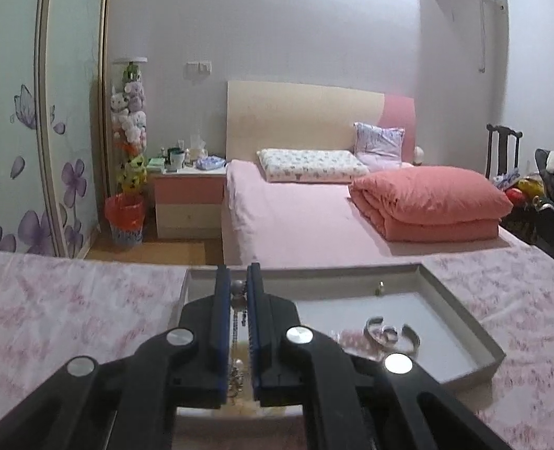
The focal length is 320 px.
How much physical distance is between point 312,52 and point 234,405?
230.5 cm

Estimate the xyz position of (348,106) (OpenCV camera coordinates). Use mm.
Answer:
(536, -843, 2192)

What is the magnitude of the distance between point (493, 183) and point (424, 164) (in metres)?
0.672

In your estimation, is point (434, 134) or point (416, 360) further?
point (434, 134)

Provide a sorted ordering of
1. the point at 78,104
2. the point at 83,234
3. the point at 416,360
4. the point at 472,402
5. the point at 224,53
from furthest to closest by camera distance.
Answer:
the point at 224,53, the point at 83,234, the point at 78,104, the point at 416,360, the point at 472,402

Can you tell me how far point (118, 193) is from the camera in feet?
6.749

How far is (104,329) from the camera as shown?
30.5cm

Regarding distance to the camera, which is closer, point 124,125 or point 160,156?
point 124,125

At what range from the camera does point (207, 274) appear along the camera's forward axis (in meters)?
0.387

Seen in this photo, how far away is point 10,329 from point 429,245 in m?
1.396

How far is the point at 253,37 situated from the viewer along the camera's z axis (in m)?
1.946

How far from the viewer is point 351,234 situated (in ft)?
4.356

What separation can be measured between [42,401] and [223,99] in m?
2.241

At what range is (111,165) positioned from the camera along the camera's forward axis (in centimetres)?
199.0

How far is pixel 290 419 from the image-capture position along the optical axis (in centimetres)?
21.1

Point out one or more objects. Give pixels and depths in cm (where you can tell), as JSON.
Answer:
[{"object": "pink flowered cloth", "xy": [30, 325], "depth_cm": 27.6}, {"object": "gray tray", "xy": [466, 319], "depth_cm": 32.8}, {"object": "silver bangle", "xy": [390, 333]}]

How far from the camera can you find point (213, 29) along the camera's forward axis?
6.127 ft

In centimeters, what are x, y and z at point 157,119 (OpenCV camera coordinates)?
(-82.6, -72.6, 203.8)
